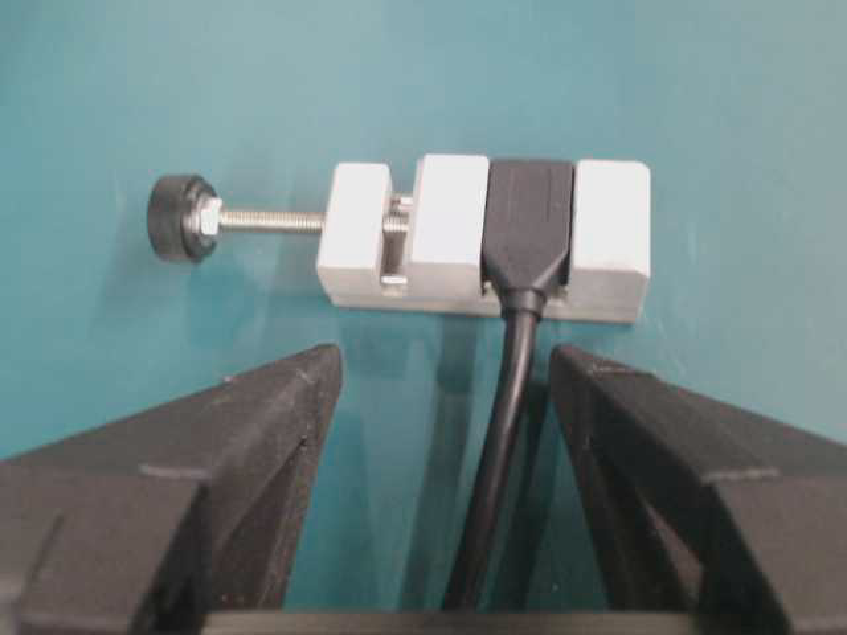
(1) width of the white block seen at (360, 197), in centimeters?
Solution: 1.2
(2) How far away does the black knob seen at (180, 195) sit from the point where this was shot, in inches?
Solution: 6.2
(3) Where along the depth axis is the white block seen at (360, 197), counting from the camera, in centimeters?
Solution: 15.6
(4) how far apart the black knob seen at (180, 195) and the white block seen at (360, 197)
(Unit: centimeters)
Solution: 3.3
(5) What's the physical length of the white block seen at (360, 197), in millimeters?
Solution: 25
